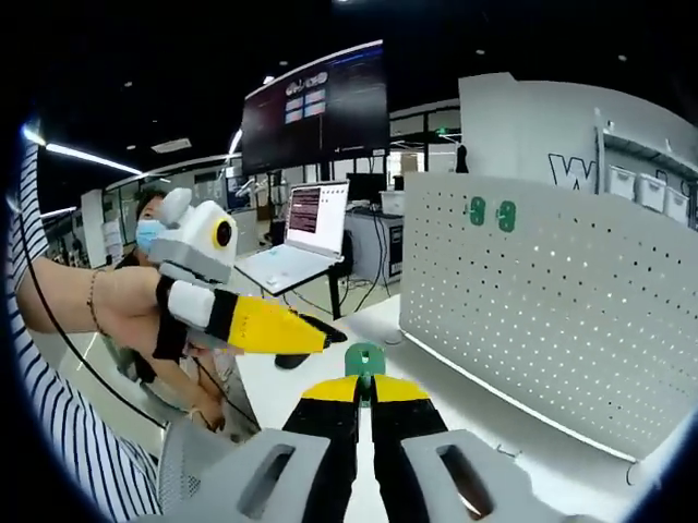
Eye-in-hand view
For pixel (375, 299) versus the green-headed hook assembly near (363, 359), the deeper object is pixel (375, 299).
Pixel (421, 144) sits 3.68 metres from the camera.
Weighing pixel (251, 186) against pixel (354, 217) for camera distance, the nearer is pixel (354, 217).
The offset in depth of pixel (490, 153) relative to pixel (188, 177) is -1.81 metres.
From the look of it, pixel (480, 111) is 2.08 metres from the camera.
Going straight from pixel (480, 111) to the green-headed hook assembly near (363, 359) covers 3.13 metres.
